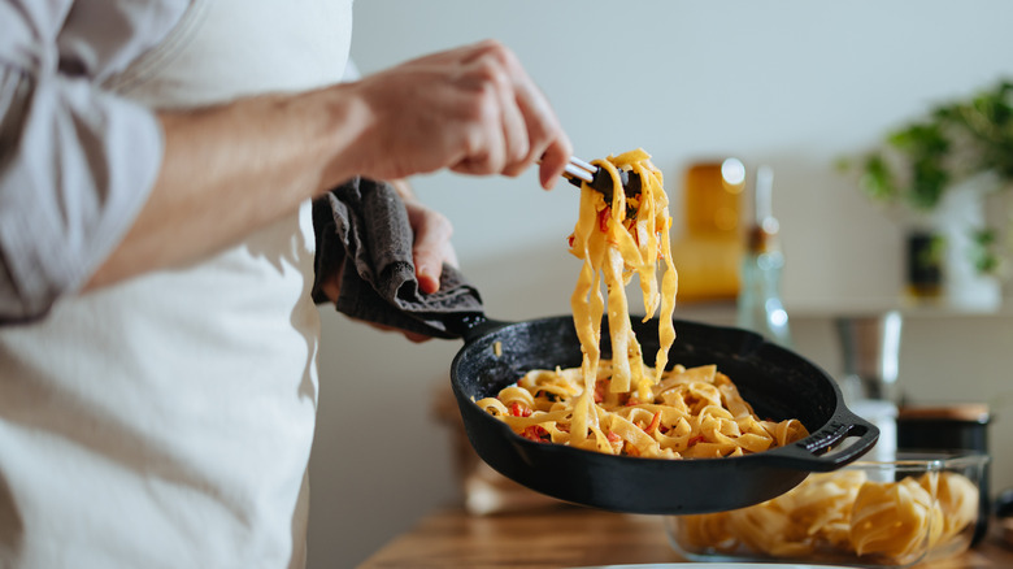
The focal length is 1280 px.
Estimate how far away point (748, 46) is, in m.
1.638
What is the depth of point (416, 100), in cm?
80.2
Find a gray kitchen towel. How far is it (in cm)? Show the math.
Position in the image: (383, 263)
Endpoints: (321, 198), (453, 337)
Apparent span = sqrt((453 - 321)^2 + (337 - 198)^2) = 192 px
Actual span: about 15.7 cm
Distance from the camera = focal length * actual span / apparent span = 1280 * 15.7 / 192 = 104.7 cm
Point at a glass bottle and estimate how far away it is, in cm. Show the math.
Position in the image: (762, 269)
Endpoints: (761, 166), (768, 339)
Apparent span = sqrt((768 - 761)^2 + (339 - 166)^2) = 173 px
Actual span: about 20.6 cm
Distance from the camera = focal length * actual span / apparent span = 1280 * 20.6 / 173 = 152.4 cm
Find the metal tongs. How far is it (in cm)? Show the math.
Position in the image: (600, 178)
Endpoints: (565, 169), (639, 189)
Apparent span = sqrt((639 - 565)^2 + (189 - 169)^2) = 77 px
Actual span: about 5.8 cm
Distance from the camera = focal length * actual span / apparent span = 1280 * 5.8 / 77 = 96.4 cm
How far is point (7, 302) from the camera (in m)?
0.698
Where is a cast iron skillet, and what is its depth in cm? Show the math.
Position in the image: (657, 476)
Endpoints: (459, 402), (875, 437)
Apparent span = sqrt((875 - 459)^2 + (437 - 402)^2) = 417 px
Actual span: about 28.9 cm
Distance from the camera = focal length * actual span / apparent span = 1280 * 28.9 / 417 = 88.7 cm
